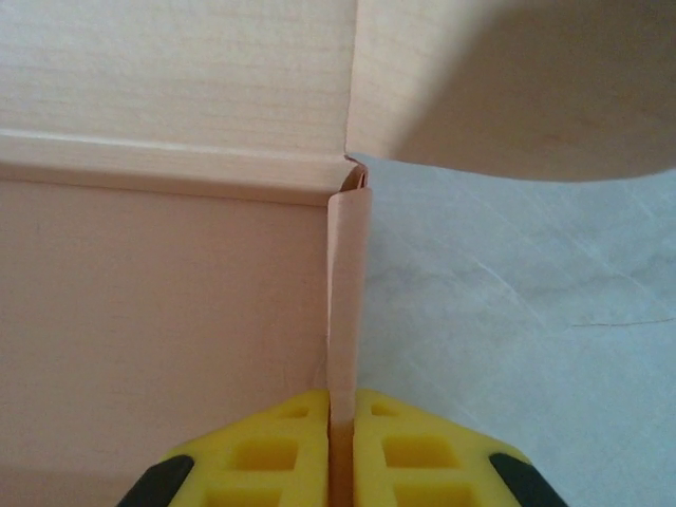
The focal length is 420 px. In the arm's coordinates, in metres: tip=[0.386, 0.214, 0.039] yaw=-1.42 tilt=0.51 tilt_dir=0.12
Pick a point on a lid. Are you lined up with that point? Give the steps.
Lid: at (499, 87)
Where the gripper would land: (337, 384)
Gap right in the picture ≈ 0.047 m
Gap up in the picture ≈ 0.085 m
Picture right, in the arm's axes = (cos(yaw), sin(yaw)) = (cos(-1.42), sin(-1.42)) = (0.150, -0.989)
Picture up, in the arm's axes = (-sin(yaw), cos(yaw)) = (0.989, 0.150)
Move = gap right * picture right + gap up * picture up = 0.047 * (0.150, -0.989) + 0.085 * (0.989, 0.150) = (0.091, -0.034) m
Goal = tip + move = (0.386, 0.214) + (0.091, -0.034) = (0.477, 0.180) m
Distance to move = sqrt(0.091^2 + (-0.034)^2) = 0.097 m
Lined up (within 0.02 m)? 0.097 >= 0.02, so no
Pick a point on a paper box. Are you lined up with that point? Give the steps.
Paper box: at (184, 200)
Where the gripper would land: (337, 384)
Gap right in the picture ≈ -0.042 m
Gap up in the picture ≈ 0.052 m
Picture right, in the arm's axes = (cos(yaw), sin(yaw)) = (cos(-1.42), sin(-1.42)) = (0.150, -0.989)
Picture up, in the arm's axes = (-sin(yaw), cos(yaw)) = (0.989, 0.150)
Move = gap right * picture right + gap up * picture up = -0.042 * (0.150, -0.989) + 0.052 * (0.989, 0.150) = (0.045, 0.049) m
Goal = tip + move = (0.386, 0.214) + (0.045, 0.049) = (0.431, 0.263) m
Distance to move = sqrt(0.045^2 + 0.049^2) = 0.067 m
Lined up (within 0.02 m)? 0.067 >= 0.02, so no
